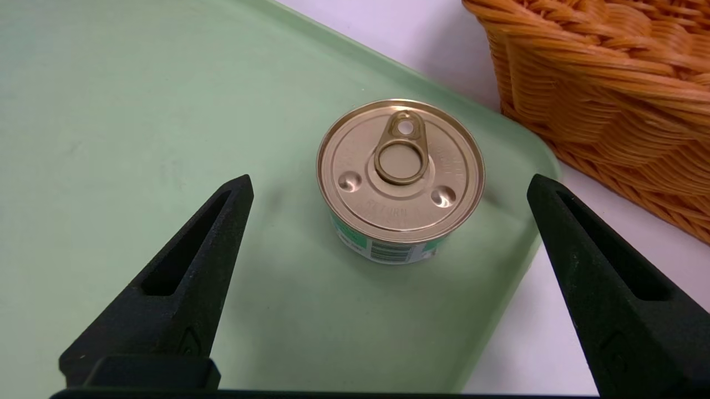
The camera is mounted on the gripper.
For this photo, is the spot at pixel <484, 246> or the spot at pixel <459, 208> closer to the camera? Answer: the spot at pixel <459, 208>
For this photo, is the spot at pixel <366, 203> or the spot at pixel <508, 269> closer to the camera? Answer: the spot at pixel <366, 203>
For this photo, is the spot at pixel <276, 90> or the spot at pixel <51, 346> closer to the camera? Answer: the spot at pixel <51, 346>
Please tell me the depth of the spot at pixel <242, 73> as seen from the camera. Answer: 8.7 inches
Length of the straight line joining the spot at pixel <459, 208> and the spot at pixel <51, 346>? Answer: 6.9 inches
